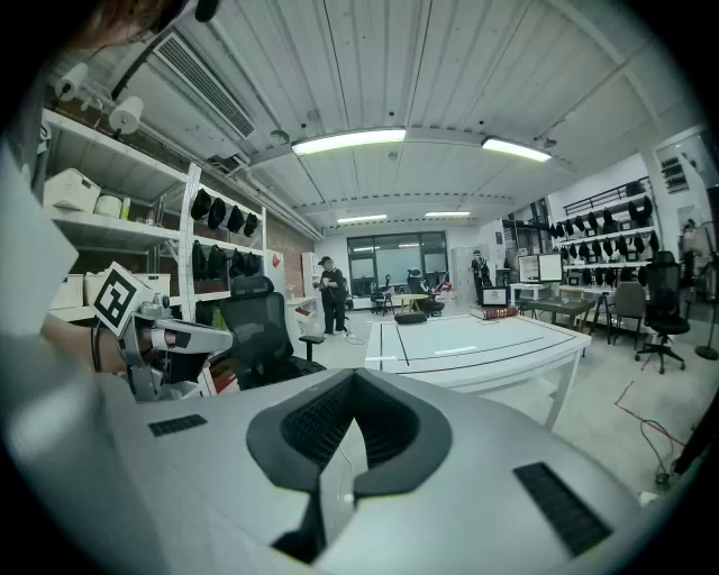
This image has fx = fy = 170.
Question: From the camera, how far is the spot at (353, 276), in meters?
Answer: 4.57

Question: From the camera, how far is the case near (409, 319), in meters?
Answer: 0.85

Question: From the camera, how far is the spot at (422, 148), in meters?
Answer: 2.05

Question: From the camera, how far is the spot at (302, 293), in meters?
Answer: 4.50

